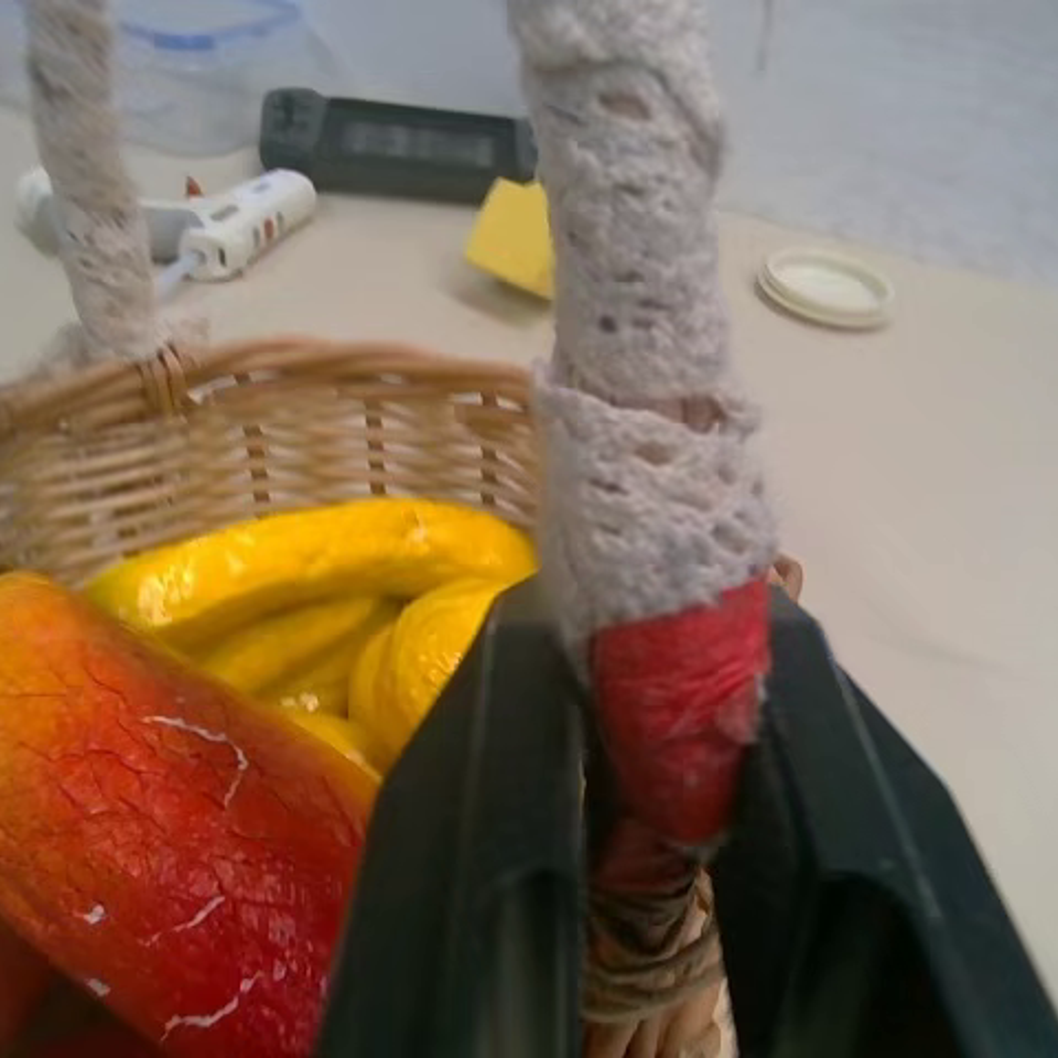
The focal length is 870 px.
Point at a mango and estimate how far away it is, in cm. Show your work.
Location: (164, 836)
Endpoints: (50, 958), (212, 680)
Apparent size = sqrt((212 - 50)^2 + (958 - 680)^2) = 322 px
True size ≈ 4.9 cm
Distance = focal length * true size / apparent size = 870 * 4.9 / 322 = 13.2 cm
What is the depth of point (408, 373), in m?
0.248
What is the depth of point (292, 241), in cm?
50.2
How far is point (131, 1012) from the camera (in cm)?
11.2
